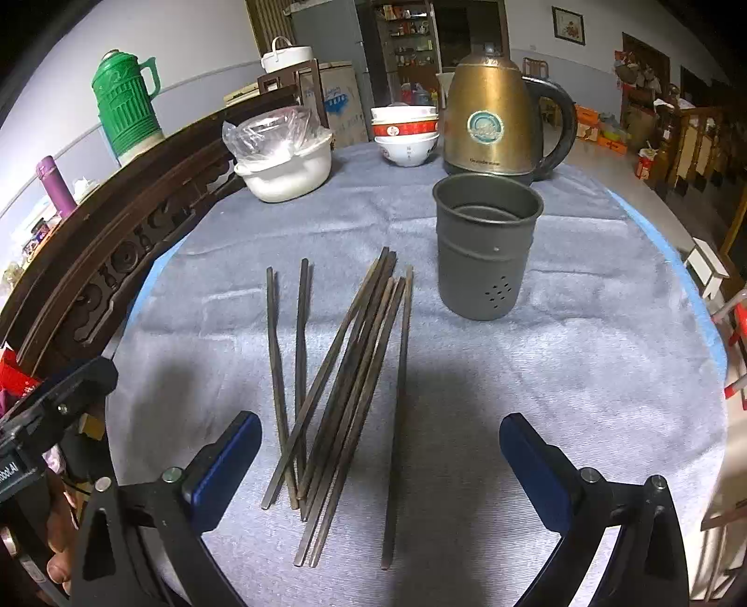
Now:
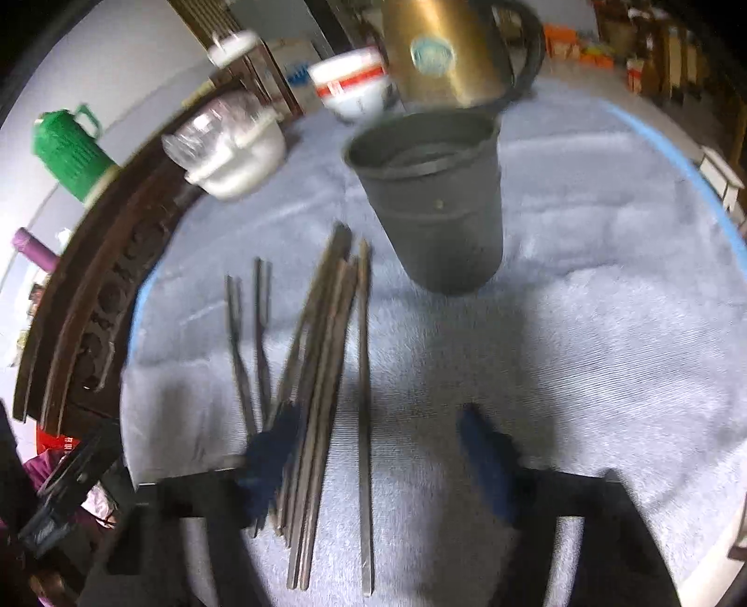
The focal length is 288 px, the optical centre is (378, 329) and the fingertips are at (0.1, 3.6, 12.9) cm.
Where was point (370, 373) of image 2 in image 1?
[406, 369]
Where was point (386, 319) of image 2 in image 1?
[424, 329]
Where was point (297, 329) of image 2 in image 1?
[344, 323]
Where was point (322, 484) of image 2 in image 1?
[351, 460]
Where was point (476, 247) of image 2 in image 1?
[506, 287]
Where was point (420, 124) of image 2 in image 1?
[485, 186]
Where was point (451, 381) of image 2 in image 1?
[473, 384]
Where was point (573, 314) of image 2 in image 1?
[565, 348]
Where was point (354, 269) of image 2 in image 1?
[400, 285]
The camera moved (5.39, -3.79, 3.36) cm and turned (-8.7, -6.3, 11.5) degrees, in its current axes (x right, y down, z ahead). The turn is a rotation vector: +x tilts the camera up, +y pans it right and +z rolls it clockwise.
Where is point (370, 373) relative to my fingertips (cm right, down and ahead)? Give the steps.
Same point in image 1: (406, 369)
Lens distortion: small
Without the rotation = (406, 369) rotated by (8.7, 6.3, -11.5) degrees = (441, 316)
Shift in x = 441 − 370 = 71 px
Pixels from centre = 441 − 378 = 63 px
Depth = (focal length × move right − pixels from centre × move ahead) ÷ shift = (288 × 5.39 − 63 × 3.36) ÷ 71 = (1552.32 − 211.68) ÷ 71 = 1340.64 ÷ 71 = 18.9 cm
Right of the camera = (x − centre x) × depth ÷ focal length = (370 − 378) × 18.9 ÷ 288 = -0.5 cm
Down from the camera = (y − centre y) × depth ÷ focal length = (373 − 329) × 18.9 ÷ 288 = 2.9 cm
From the fingertips = (right, down, depth) − fingertips = (-0.5, 2.9, 18.9) − (0.1, 3.6, 12.9) = (-0.6, -0.7, 6.0) cm
If I closed now, would that point be between the fingertips? no
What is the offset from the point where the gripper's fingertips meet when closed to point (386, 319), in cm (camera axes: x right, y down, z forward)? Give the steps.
Same point in image 1: (424, 329)
Lens distortion: small
Without the rotation = (424, 329) rotated by (8.7, 6.3, -11.5) degrees = (452, 272)
Shift in x = 452 − 386 = 66 px
Pixels from centre = 452 − 378 = 74 px
Depth = (focal length × move right − pixels from centre × move ahead) ÷ shift = (288 × 5.39 − 74 × 3.36) ÷ 66 = (1552.32 − 248.64) ÷ 66 = 1303.68 ÷ 66 = 19.8 cm
Right of the camera = (x − centre x) × depth ÷ focal length = (386 − 378) × 19.8 ÷ 288 = 0.6 cm
Down from the camera = (y − centre y) × depth ÷ focal length = (319 − 329) × 19.8 ÷ 288 = -0.7 cm
From the fingertips = (right, down, depth) − fingertips = (0.6, -0.7, 19.8) − (0.1, 3.6, 12.9) = (0.5, -4.3, 6.9) cm
If I closed now, would that point be between the fingertips? no
